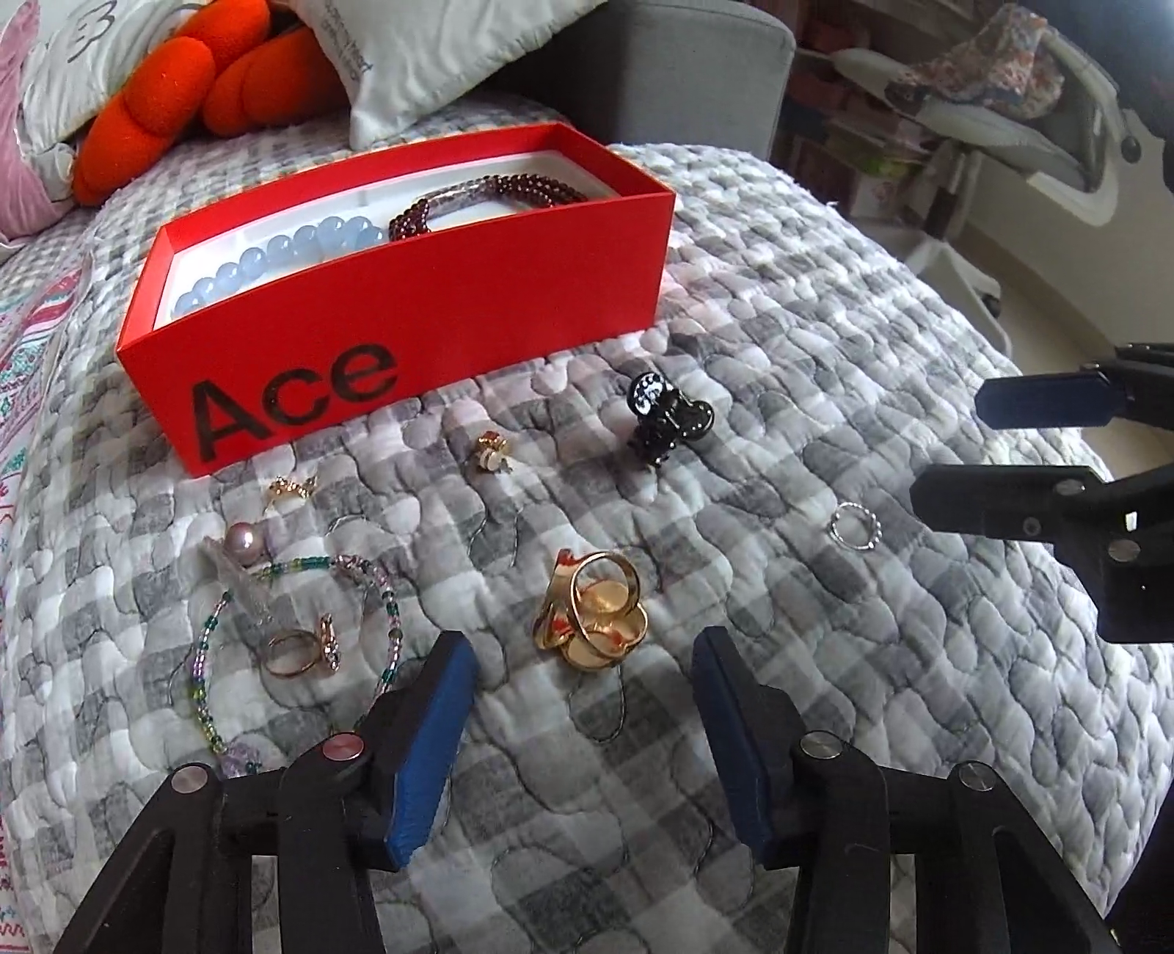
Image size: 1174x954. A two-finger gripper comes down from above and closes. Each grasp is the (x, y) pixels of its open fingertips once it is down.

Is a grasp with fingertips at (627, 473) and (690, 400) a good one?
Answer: Yes

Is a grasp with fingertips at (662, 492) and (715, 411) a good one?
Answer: Yes

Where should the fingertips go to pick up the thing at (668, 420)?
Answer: [[558, 418], [767, 445]]

